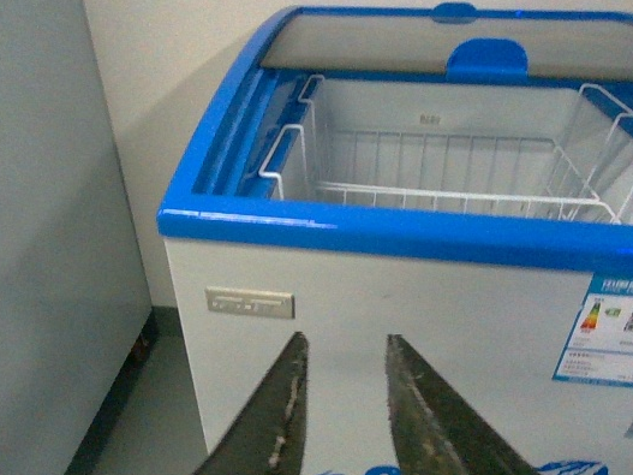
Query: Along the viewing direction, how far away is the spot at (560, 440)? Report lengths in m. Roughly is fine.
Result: Estimated at 0.41 m.
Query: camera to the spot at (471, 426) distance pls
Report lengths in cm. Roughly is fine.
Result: 7 cm or so.
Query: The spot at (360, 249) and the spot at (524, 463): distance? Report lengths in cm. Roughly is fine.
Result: Approximately 26 cm.
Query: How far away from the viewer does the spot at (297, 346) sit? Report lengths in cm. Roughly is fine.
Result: The depth is 9 cm.
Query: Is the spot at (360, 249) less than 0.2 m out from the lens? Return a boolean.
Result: False
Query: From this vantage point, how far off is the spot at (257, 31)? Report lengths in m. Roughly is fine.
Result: The camera is 0.62 m from the spot at (257, 31).
